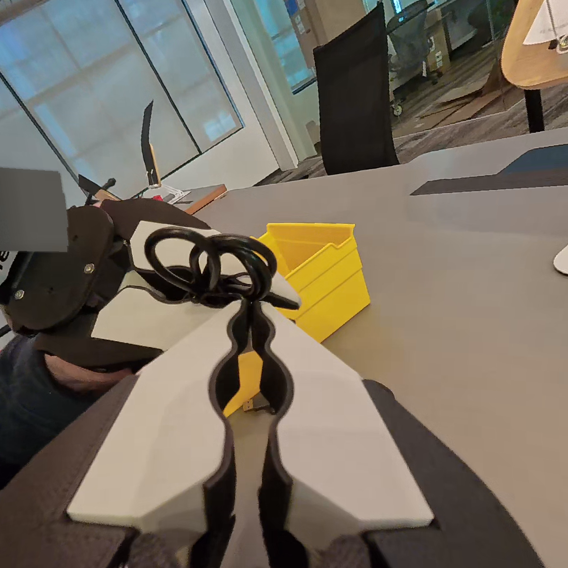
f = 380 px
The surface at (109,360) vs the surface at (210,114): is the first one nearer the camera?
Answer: yes
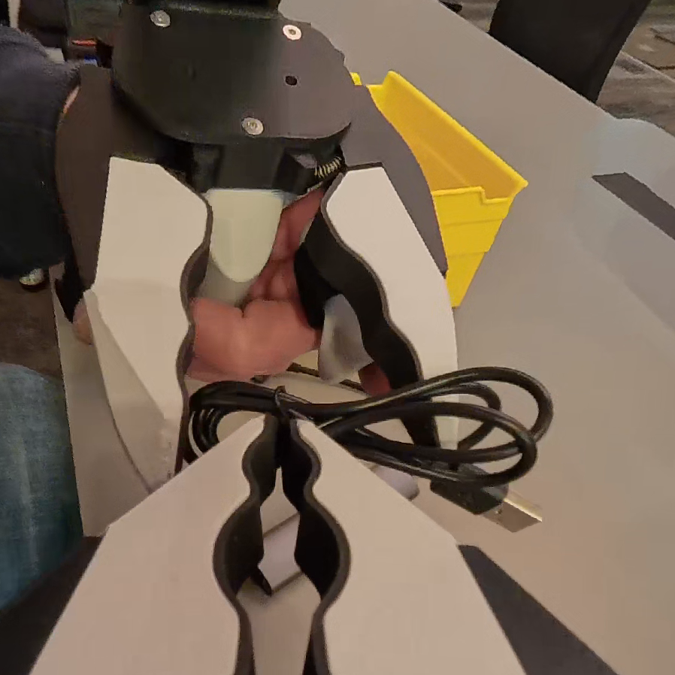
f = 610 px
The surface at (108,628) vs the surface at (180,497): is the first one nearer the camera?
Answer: yes
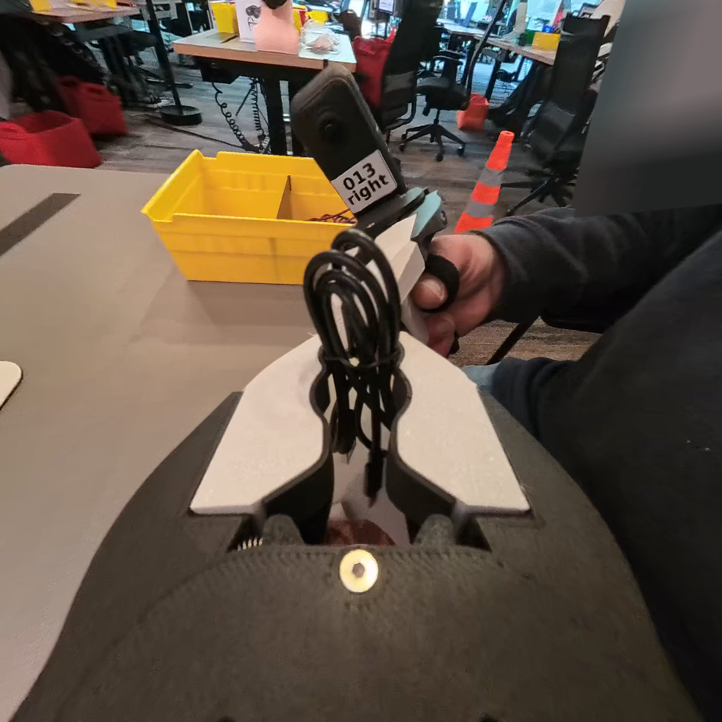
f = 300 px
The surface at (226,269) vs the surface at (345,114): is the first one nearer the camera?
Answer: no
